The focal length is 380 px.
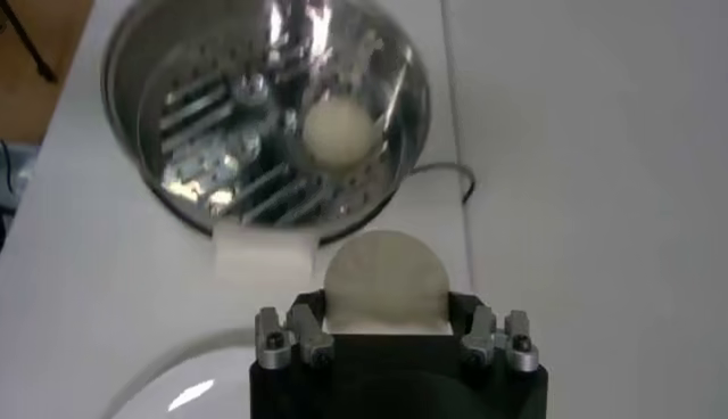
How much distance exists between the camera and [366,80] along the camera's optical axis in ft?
1.446

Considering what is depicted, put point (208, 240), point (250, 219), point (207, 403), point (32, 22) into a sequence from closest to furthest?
1. point (250, 219)
2. point (207, 403)
3. point (208, 240)
4. point (32, 22)

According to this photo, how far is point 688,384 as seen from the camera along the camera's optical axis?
22.45 inches

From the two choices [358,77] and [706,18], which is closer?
[358,77]

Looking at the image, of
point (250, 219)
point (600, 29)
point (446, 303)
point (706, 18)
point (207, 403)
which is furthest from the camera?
point (706, 18)

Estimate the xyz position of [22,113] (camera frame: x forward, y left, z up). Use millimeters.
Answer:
(1234, 1140, 331)

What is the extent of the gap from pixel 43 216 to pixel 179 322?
212mm

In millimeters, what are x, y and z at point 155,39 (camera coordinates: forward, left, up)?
(371, 211, 173)

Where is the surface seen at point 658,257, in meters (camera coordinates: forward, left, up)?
(0.646, -0.501, -0.076)

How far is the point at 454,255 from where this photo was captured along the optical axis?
1.853ft

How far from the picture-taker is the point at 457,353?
0.518 feet

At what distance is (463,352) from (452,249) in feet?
1.389

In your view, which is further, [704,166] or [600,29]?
[600,29]

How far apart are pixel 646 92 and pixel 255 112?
2.741 feet

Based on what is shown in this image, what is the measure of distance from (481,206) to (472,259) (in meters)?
0.092

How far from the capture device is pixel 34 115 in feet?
4.062

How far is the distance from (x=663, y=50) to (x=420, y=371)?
1100mm

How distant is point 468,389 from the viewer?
13.6 centimetres

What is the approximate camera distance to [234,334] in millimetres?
457

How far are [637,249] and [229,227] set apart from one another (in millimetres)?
669

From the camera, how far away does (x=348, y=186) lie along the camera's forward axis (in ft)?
1.335

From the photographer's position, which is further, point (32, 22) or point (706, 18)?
point (32, 22)

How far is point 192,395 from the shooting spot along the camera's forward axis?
0.414 m
